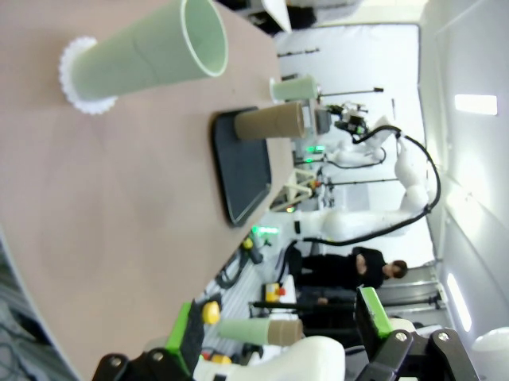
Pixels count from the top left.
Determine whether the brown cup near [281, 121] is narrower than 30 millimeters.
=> No
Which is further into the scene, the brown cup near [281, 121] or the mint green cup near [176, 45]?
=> The brown cup
